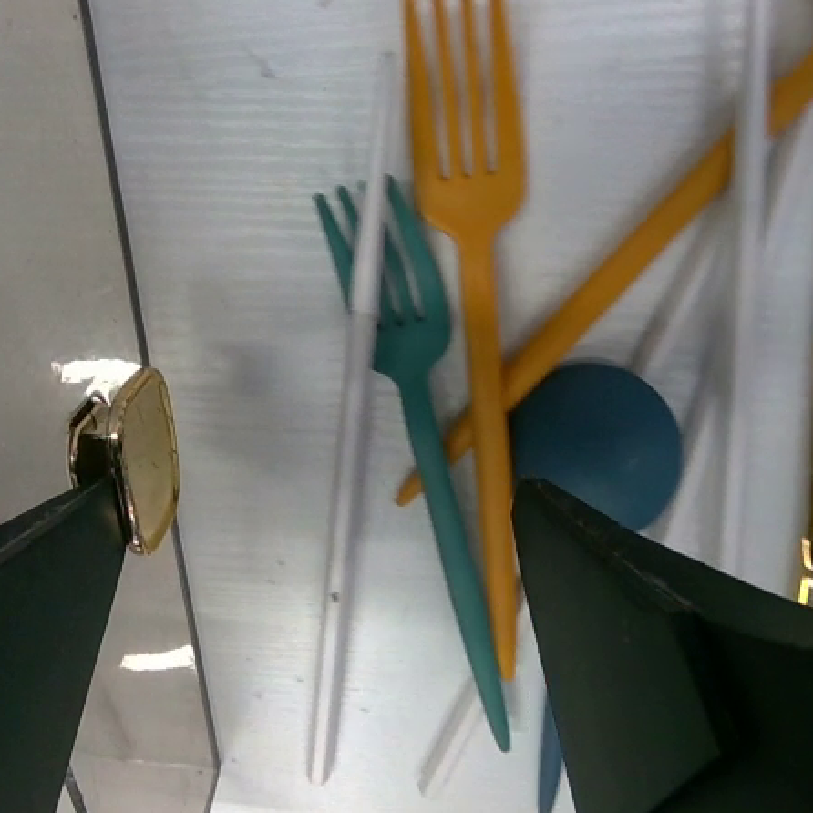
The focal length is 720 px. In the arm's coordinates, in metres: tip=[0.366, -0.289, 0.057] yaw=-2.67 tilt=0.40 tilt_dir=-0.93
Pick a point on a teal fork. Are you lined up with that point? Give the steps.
Teal fork: pixel (416, 416)
Spot straight below the gripper: (336, 413)
Error right in the image ≈ 0.020 m
Error up in the image ≈ 0.004 m
Image right, in the arm's axes = (cos(yaw), sin(yaw)) = (cos(-2.67), sin(-2.67)) = (-0.891, -0.454)
Image up, in the arm's axes = (-sin(yaw), cos(yaw)) = (0.454, -0.891)
Move = error right * image right + error up * image up = 0.020 * (-0.891, -0.454) + 0.004 * (0.454, -0.891) = (-0.016, -0.013) m
New position = tip + move = (0.366, -0.289) + (-0.016, -0.013) = (0.350, -0.302) m
Length of the move = sqrt((-0.016)^2 + (-0.013)^2) = 0.021 m
Lined up (within 0.02 m)? 0.021 >= 0.02, so no
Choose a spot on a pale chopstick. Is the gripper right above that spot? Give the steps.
Pale chopstick: pixel (349, 509)
Spot straight below the gripper: (336, 413)
Error right in the image ≈ 0.003 m
Error up in the image ≈ -0.029 m
Image right, in the arm's axes = (cos(yaw), sin(yaw)) = (cos(-2.67), sin(-2.67)) = (-0.891, -0.454)
Image up, in the arm's axes = (-sin(yaw), cos(yaw)) = (0.454, -0.891)
Move = error right * image right + error up * image up = 0.003 * (-0.891, -0.454) + (-0.029) * (0.454, -0.891) = (-0.016, 0.024) m
New position = tip + move = (0.366, -0.289) + (-0.016, 0.024) = (0.350, -0.265) m
Length of the move = sqrt((-0.016)^2 + 0.024^2) = 0.029 m
Lined up (within 0.02 m)? 0.029 >= 0.02, so no
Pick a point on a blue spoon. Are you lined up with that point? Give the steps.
Blue spoon: pixel (596, 442)
Spot straight below the gripper: (336, 413)
Error right in the image ≈ 0.061 m
Error up in the image ≈ 0.003 m
Image right, in the arm's axes = (cos(yaw), sin(yaw)) = (cos(-2.67), sin(-2.67)) = (-0.891, -0.454)
Image up, in the arm's axes = (-sin(yaw), cos(yaw)) = (0.454, -0.891)
Move = error right * image right + error up * image up = 0.061 * (-0.891, -0.454) + 0.003 * (0.454, -0.891) = (-0.053, -0.030) m
New position = tip + move = (0.366, -0.289) + (-0.053, -0.030) = (0.313, -0.319) m
Length of the move = sqrt((-0.053)^2 + (-0.030)^2) = 0.061 m
Lined up (within 0.02 m)? 0.061 >= 0.02, so no
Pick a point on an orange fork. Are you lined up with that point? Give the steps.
Orange fork: pixel (473, 236)
Spot straight below the gripper: (336, 413)
Error right in the image ≈ 0.030 m
Error up in the image ≈ 0.048 m
Image right, in the arm's axes = (cos(yaw), sin(yaw)) = (cos(-2.67), sin(-2.67)) = (-0.891, -0.454)
Image up, in the arm's axes = (-sin(yaw), cos(yaw)) = (0.454, -0.891)
Move = error right * image right + error up * image up = 0.030 * (-0.891, -0.454) + 0.048 * (0.454, -0.891) = (-0.005, -0.056) m
New position = tip + move = (0.366, -0.289) + (-0.005, -0.056) = (0.361, -0.345) m
Length of the move = sqrt((-0.005)^2 + (-0.056)^2) = 0.056 m
Lined up (within 0.02 m)? 0.056 >= 0.02, so no
